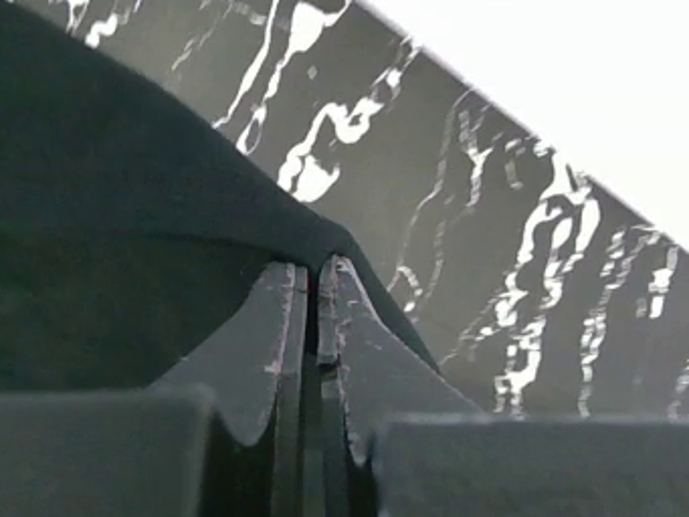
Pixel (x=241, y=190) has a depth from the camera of 0.293 m.
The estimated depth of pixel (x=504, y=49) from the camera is 0.317 m.
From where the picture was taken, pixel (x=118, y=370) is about 0.281 m away.
